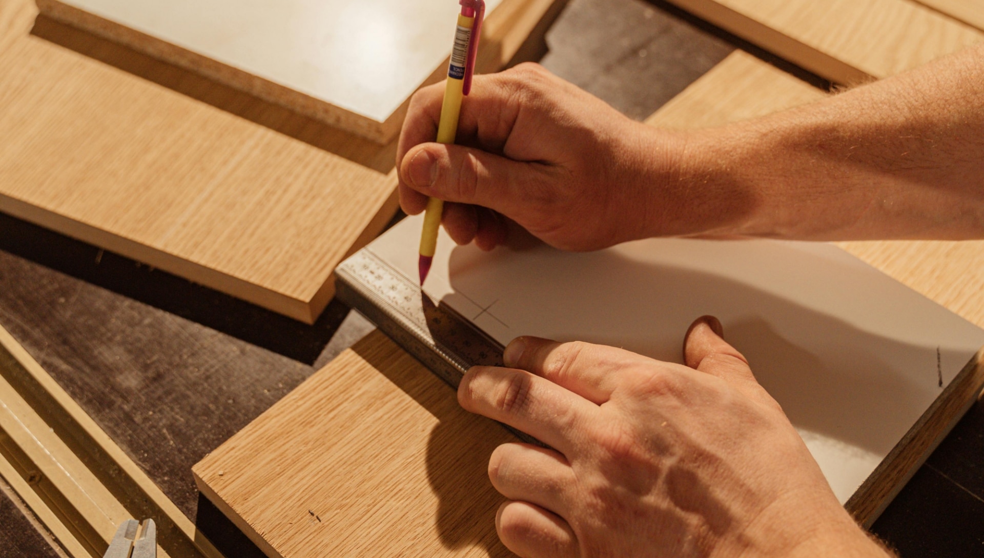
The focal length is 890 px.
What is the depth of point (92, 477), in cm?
40.0
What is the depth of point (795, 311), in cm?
41.2
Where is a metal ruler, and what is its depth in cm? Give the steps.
Location: (415, 319)
Opposite edges: (341, 264), (539, 443)
Size in the image = √((539 - 341)² + (443 - 264)²) = 267 px
Physical size ≈ 12.5 cm
Depth = focal length × physical size / size in the image = 890 × 12.5 / 267 = 41.7 cm
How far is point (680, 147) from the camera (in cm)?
42.5
